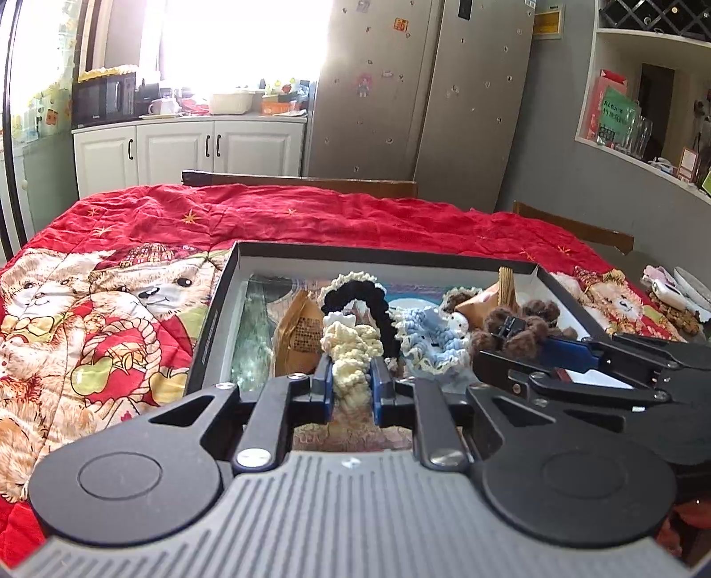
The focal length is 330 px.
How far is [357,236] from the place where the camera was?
398 mm

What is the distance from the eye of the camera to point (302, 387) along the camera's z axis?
0.101 meters

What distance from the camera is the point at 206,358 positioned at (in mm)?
175

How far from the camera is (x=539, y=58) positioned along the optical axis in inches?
43.73

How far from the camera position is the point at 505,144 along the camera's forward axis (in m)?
1.327

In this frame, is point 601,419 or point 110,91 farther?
point 110,91

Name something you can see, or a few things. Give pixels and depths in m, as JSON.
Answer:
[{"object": "cream crochet scrunchie", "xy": [351, 351], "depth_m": 0.144}, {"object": "shallow black box", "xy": [213, 320], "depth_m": 0.198}, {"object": "black scrunchie", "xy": [357, 294], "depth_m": 0.235}, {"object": "blue scrunchie", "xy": [427, 338], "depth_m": 0.218}, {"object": "quilt", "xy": [133, 311], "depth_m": 0.232}, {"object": "fridge", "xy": [422, 89], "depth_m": 1.153}]

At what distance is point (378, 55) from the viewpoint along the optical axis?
105.7cm

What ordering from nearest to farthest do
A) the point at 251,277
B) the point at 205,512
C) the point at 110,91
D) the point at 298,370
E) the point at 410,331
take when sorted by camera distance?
the point at 205,512 → the point at 298,370 → the point at 410,331 → the point at 251,277 → the point at 110,91

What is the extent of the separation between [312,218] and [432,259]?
17.4 centimetres

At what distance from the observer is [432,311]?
0.807ft

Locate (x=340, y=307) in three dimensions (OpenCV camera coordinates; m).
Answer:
(-0.008, 0.018, 0.235)

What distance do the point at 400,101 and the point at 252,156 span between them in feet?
2.573

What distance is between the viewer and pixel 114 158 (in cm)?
135.5

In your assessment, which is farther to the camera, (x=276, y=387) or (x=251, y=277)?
(x=251, y=277)

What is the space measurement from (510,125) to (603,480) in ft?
5.266

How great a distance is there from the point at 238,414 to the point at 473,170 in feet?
4.963

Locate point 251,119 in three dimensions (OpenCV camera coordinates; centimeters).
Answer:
(-49.2, -79.9, 143.6)
